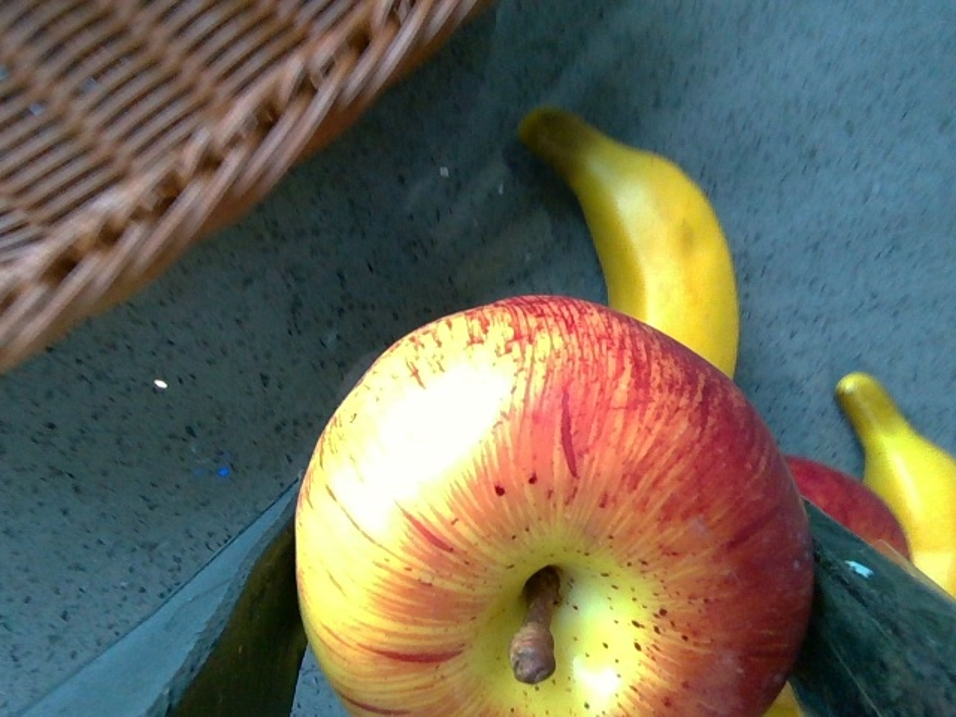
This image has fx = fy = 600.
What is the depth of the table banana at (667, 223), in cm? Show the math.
Physical size ≈ 3.8 cm
Opposite edges: (599, 260), (709, 202)
Apparent size = √((709 − 599)² + (260 − 202)²) = 124 px
Distance = focal length × physical size ÷ apparent size = 600 × 3.8 ÷ 124 = 18.4 cm
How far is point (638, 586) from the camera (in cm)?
6.8
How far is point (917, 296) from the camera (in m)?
0.245
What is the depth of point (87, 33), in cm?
16.7
